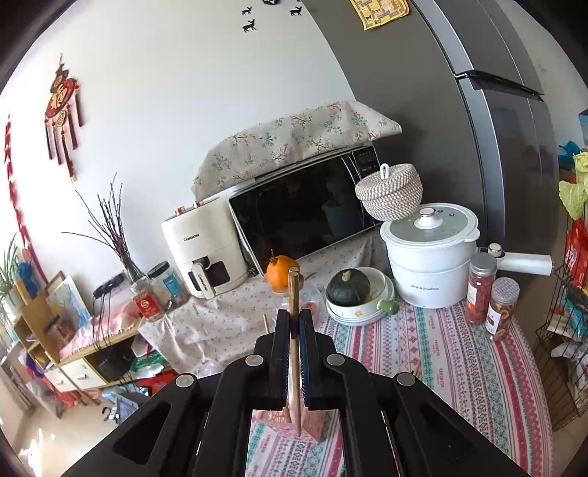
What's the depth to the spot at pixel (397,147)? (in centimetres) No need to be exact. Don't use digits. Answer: sixty-eight centimetres
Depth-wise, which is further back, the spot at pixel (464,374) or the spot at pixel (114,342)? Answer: the spot at pixel (114,342)
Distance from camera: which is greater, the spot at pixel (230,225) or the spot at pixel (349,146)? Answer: the spot at pixel (230,225)
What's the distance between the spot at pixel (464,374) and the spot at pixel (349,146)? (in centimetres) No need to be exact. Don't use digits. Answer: sixty-two centimetres
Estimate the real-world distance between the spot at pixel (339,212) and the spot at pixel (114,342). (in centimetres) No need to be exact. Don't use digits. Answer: one hundred centimetres
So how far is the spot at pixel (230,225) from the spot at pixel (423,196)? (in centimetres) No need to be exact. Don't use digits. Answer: sixty-seven centimetres
